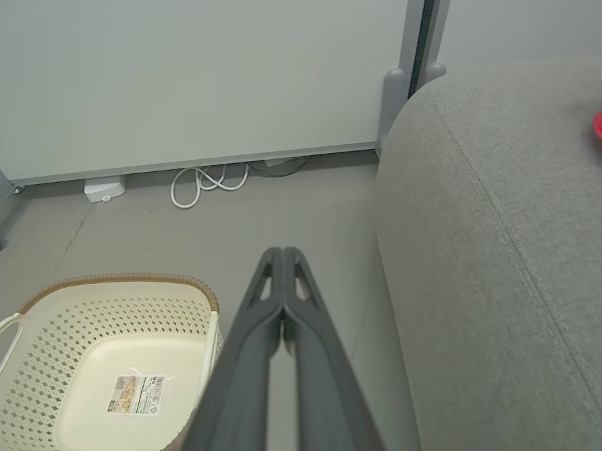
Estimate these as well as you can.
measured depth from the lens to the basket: 49.0 centimetres
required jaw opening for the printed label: 5.6 centimetres
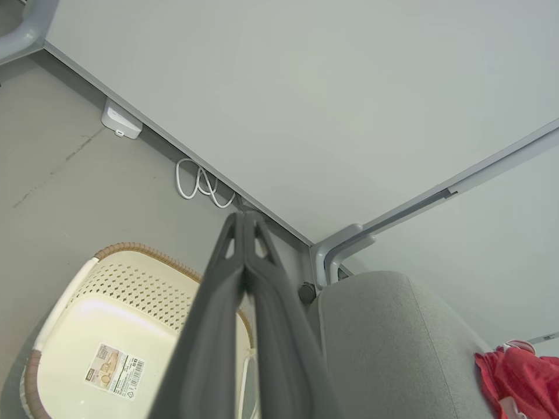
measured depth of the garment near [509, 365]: 47.9 centimetres
